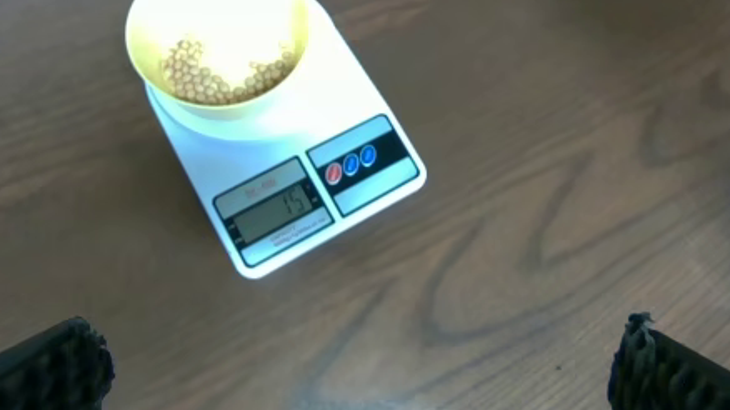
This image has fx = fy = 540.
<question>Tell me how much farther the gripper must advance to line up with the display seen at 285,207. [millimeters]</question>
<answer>253 mm</answer>
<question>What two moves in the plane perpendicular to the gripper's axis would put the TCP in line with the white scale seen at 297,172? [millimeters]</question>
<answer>left: 48 mm; down: 100 mm</answer>
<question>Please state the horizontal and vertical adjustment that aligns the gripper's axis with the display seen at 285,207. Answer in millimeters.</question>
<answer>left: 55 mm; down: 118 mm</answer>
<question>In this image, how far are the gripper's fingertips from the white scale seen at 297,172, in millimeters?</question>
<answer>293 mm</answer>
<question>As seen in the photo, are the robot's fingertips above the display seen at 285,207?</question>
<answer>no</answer>
